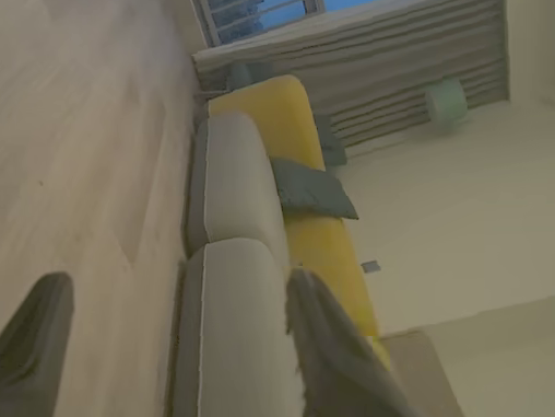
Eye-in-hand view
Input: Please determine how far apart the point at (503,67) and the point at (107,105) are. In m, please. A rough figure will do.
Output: That's roughly 3.4m.
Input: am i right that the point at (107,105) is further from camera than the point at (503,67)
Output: no
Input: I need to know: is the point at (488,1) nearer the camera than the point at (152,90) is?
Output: no
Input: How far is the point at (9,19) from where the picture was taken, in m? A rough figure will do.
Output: It's about 1.2m away.
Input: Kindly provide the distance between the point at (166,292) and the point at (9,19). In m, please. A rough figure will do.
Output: Roughly 1.0m in a straight line.
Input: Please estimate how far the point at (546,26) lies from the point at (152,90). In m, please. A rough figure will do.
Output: Roughly 3.1m in a straight line.
